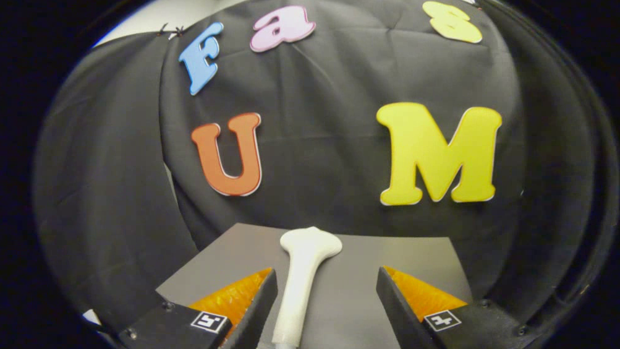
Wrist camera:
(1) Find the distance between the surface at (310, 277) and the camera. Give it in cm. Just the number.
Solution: 23.1
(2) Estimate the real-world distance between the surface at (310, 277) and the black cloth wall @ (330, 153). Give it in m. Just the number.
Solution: 0.364
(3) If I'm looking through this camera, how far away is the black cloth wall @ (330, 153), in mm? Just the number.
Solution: 518
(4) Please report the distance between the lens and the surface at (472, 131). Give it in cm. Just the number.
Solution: 37.6
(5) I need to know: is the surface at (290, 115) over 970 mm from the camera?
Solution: No.
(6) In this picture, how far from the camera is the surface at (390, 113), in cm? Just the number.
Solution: 44.1
